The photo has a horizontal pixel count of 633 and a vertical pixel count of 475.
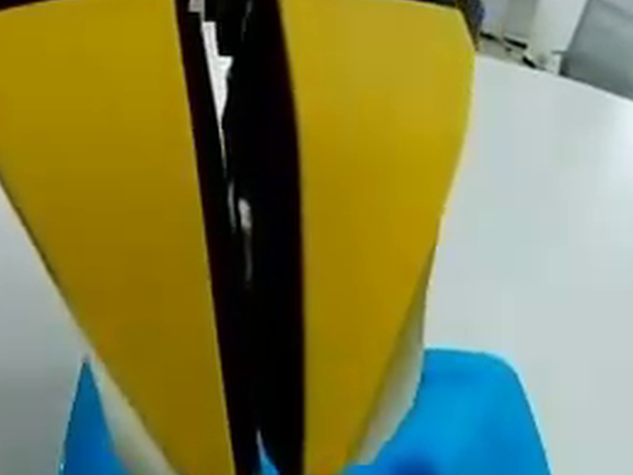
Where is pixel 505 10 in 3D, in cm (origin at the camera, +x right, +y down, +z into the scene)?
(166.0, -201.1, 397.8)

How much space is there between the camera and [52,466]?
142 mm

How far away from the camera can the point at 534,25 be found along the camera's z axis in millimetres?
3822

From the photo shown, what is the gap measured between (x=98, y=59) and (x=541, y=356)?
23.5cm

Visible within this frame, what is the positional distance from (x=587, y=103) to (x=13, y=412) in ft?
2.465

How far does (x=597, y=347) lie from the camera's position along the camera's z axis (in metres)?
0.239

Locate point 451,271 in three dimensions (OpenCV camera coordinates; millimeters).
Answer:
(71, 16, 264)

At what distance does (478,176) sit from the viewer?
0.364 m

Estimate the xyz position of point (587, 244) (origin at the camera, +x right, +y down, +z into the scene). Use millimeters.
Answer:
(187, -3, 321)

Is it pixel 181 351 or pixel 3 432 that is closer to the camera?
pixel 181 351

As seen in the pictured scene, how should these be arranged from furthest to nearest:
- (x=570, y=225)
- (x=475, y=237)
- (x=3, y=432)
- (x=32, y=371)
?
(x=570, y=225) → (x=475, y=237) → (x=32, y=371) → (x=3, y=432)

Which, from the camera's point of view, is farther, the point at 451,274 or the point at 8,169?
the point at 451,274

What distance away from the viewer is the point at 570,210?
35.5 cm

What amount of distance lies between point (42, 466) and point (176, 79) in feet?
0.509

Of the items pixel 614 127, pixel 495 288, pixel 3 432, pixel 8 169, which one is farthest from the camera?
pixel 614 127

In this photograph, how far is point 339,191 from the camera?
46 millimetres

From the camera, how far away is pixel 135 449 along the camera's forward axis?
43 millimetres

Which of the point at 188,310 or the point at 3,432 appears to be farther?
the point at 3,432

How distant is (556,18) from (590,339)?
4.222m

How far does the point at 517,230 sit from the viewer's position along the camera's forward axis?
31.3cm

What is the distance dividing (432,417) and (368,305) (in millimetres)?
120

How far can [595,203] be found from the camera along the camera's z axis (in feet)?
1.238

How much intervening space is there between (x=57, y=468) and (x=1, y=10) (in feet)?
0.506
